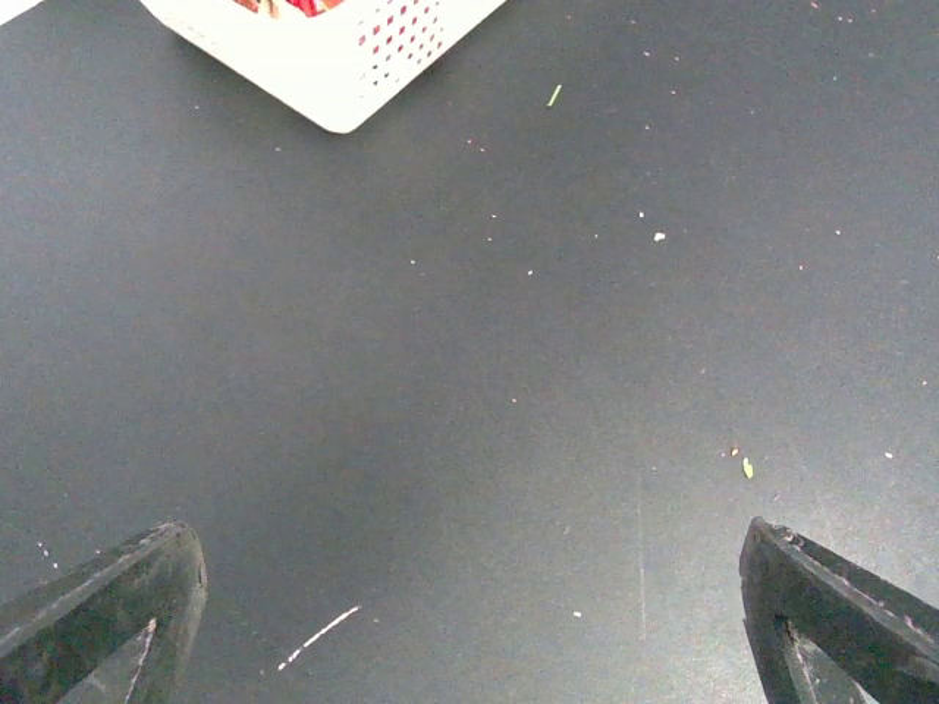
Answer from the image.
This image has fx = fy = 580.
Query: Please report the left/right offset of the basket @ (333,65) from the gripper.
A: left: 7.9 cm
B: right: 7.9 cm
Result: A: left: 7.9 cm
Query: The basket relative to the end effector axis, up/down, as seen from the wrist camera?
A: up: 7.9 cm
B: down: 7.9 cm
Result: A: up: 7.9 cm
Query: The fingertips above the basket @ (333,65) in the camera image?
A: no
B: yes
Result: A: no
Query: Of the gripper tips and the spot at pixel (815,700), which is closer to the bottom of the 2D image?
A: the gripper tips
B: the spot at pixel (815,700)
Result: B: the spot at pixel (815,700)
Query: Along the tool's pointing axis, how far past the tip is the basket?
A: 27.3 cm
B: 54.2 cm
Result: A: 27.3 cm
